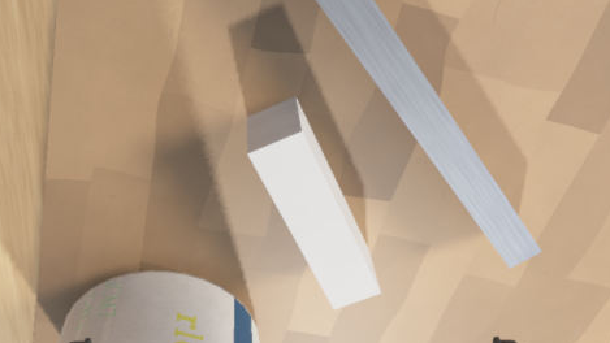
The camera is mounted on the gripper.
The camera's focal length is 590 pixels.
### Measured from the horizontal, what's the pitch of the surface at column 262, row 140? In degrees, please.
89°

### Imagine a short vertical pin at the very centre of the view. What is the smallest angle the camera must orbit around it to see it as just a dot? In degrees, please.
32°

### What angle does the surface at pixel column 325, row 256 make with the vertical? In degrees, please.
90°

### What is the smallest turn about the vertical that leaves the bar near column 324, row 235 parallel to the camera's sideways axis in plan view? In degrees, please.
67°

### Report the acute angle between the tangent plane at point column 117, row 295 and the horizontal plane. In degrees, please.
90°

